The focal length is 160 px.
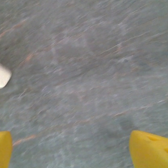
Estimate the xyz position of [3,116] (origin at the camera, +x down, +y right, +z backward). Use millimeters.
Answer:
(70, -173, -324)

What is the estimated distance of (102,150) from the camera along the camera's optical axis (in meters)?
0.267

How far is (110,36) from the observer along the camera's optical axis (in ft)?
1.015

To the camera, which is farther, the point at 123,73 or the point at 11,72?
the point at 11,72

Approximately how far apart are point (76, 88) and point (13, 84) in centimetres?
14.5

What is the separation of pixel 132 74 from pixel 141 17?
11.4 centimetres

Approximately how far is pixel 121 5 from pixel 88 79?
165 mm

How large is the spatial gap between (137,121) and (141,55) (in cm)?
11.4

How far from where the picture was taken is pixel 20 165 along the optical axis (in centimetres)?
29.2

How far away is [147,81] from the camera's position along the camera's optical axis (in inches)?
10.88

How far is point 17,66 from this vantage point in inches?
13.58

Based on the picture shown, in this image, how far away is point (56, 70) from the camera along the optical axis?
0.319 m

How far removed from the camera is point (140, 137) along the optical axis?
3.29 inches

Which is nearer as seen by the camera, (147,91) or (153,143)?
(153,143)

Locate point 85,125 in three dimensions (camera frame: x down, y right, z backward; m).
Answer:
(0.074, 0.001, -0.282)

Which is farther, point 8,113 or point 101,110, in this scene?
point 8,113

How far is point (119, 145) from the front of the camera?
10.37 inches
